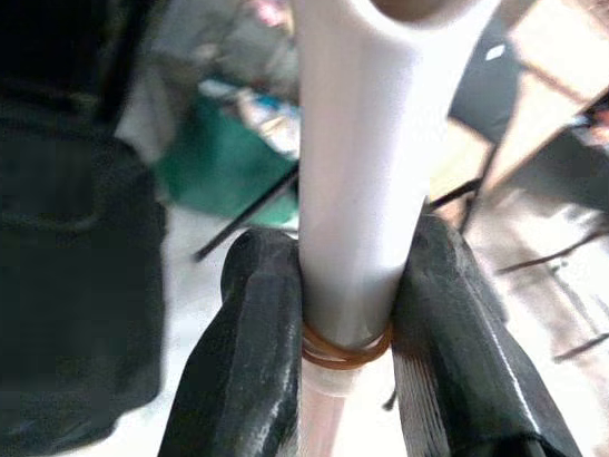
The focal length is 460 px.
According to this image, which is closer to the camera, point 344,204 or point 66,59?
point 344,204

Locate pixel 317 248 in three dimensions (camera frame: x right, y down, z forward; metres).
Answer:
(0.002, 0.003, 0.079)

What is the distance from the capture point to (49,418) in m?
0.51

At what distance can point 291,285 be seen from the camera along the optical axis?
3.09 inches

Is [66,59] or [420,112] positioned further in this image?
[66,59]

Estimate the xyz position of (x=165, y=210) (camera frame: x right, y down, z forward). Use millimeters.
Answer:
(-255, -33, 829)

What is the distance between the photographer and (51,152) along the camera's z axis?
2.577 ft

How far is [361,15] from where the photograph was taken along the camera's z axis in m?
0.06

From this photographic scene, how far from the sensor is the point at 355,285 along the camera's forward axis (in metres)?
0.08

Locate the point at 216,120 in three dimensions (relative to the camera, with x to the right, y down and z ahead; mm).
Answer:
(-188, -229, 966)

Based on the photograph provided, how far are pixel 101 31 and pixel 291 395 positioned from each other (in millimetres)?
960

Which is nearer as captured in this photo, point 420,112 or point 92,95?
point 420,112

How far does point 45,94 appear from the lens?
34.77 inches

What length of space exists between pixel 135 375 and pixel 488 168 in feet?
2.48

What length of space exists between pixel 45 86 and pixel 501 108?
89.3cm

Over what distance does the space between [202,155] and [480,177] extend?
60.6 cm

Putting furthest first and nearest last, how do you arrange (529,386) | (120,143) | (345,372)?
(120,143), (345,372), (529,386)

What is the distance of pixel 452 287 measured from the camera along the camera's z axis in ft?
0.24

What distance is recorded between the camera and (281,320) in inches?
2.74

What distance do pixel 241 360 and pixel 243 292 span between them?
1.6 cm

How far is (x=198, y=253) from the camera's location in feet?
3.44

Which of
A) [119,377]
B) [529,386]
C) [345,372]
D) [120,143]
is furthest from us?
[120,143]
